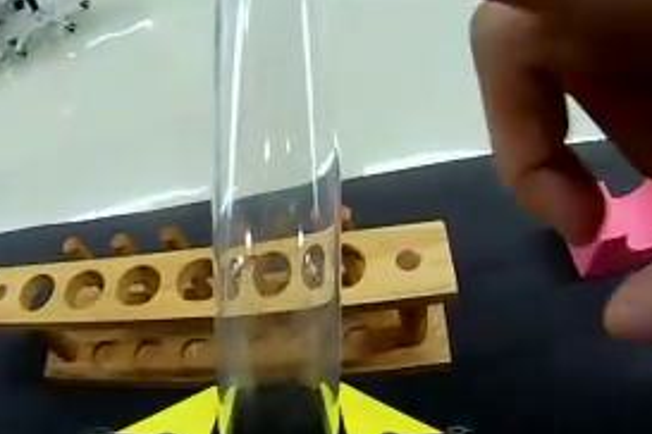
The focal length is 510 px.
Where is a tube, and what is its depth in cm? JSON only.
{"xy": [273, 349], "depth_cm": 9.9}
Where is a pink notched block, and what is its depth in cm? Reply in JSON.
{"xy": [650, 222], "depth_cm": 24.4}
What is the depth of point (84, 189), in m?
1.65
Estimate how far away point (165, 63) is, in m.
2.11
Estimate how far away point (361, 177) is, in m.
0.34
